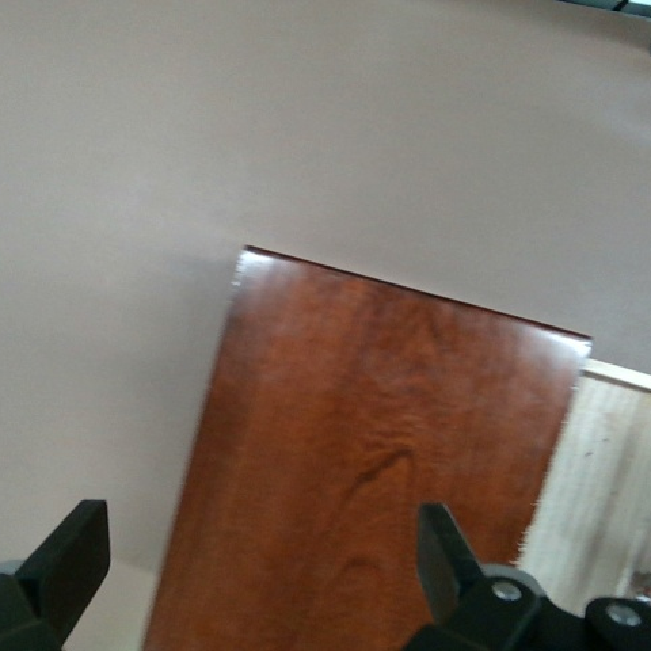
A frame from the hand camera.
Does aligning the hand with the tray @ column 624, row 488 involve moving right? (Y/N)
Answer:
Y.
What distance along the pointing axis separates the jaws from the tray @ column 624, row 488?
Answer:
25.6 cm forward.
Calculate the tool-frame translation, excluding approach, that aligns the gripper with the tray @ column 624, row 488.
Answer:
27.9 cm right, then 8.9 cm down.
